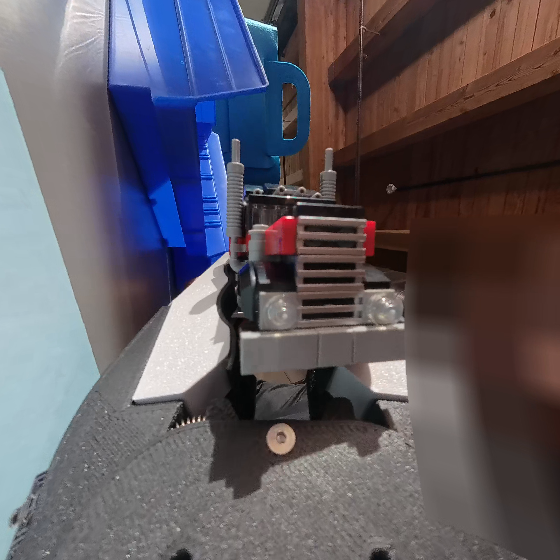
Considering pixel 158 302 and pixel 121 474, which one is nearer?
pixel 121 474

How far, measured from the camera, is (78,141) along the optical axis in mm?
95

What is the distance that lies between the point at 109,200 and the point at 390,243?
3226 mm

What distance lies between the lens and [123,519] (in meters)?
0.040

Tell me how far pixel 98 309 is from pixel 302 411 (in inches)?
12.47

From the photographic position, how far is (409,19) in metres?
2.535

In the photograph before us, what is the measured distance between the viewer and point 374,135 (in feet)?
9.745

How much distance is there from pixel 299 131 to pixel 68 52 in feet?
1.733

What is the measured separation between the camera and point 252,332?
61 mm

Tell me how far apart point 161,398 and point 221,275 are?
0.195 ft

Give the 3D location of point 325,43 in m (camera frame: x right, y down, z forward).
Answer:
(0.694, -3.621, 3.595)

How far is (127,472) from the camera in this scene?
0.045 metres

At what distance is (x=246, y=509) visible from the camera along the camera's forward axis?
0.135 ft

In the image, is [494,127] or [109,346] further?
[494,127]

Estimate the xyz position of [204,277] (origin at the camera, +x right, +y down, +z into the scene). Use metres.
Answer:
(-0.035, -0.001, 0.109)

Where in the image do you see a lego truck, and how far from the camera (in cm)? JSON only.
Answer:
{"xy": [330, 266], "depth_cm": 5.8}

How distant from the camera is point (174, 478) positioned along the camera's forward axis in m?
0.045

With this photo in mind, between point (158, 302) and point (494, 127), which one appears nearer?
point (158, 302)
